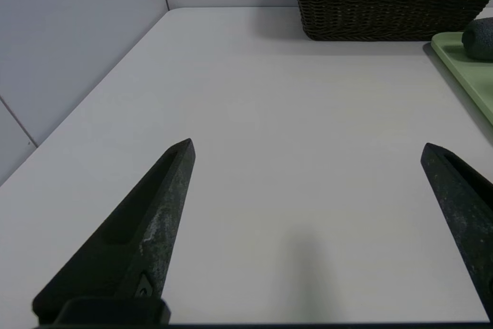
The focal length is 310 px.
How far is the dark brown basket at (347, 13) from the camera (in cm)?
41.3
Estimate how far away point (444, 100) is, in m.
0.329
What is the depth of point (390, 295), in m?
0.177
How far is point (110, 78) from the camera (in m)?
0.378
